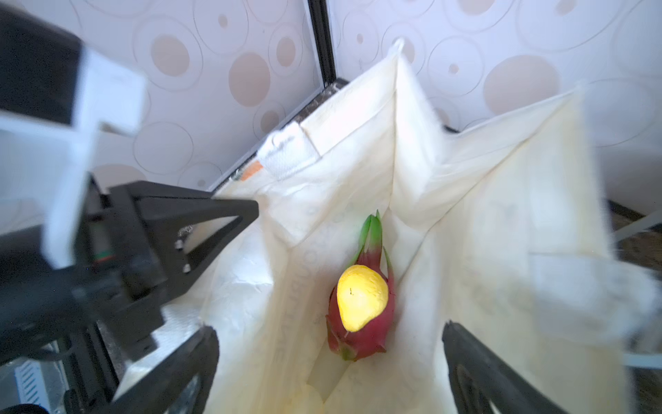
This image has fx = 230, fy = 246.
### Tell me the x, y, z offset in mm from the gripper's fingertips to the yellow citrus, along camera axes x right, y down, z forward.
(32, 38, 140)

